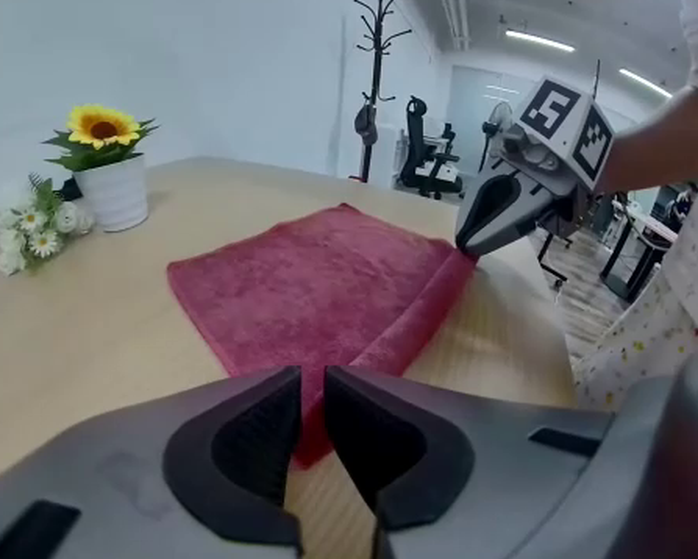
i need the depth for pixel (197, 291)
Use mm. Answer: 181 mm
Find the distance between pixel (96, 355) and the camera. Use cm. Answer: 11.1 cm
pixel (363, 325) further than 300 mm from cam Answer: No
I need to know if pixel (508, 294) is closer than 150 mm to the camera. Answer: No
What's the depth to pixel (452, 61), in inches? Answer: 138.4 in
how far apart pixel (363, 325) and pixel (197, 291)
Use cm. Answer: 14.5 cm
